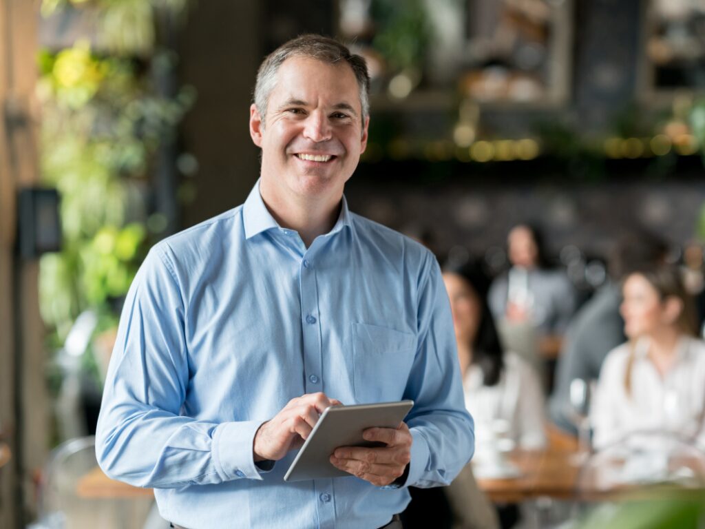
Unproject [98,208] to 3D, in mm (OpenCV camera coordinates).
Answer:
(-1527, -338, 5695)

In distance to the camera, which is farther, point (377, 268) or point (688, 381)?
point (688, 381)

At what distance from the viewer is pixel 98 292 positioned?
5.63m

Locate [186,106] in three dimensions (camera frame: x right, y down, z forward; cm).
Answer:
(-113, -108, 646)

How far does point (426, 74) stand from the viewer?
29.4ft

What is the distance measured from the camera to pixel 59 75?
17.9 feet

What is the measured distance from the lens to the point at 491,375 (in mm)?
3719

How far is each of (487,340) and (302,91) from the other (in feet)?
7.91

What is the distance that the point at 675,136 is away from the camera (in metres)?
8.44

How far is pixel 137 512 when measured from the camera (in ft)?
10.6

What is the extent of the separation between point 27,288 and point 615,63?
20.9 ft

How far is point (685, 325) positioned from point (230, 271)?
268 centimetres

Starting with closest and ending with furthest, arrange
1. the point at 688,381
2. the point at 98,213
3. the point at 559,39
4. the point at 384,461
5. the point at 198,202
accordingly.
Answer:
the point at 384,461
the point at 688,381
the point at 98,213
the point at 198,202
the point at 559,39

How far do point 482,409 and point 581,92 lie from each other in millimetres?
5896

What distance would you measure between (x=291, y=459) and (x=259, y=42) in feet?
22.6

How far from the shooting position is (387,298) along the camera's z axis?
5.38 ft

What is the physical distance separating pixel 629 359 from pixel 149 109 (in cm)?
353

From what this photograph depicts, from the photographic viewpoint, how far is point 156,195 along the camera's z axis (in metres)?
6.49

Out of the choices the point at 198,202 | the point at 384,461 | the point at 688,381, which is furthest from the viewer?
the point at 198,202

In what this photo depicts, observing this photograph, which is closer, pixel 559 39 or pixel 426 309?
pixel 426 309

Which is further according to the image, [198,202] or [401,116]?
[401,116]

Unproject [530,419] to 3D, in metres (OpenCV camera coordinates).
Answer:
(0.71, 0.61, 3.75)

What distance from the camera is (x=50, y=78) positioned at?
17.9 ft
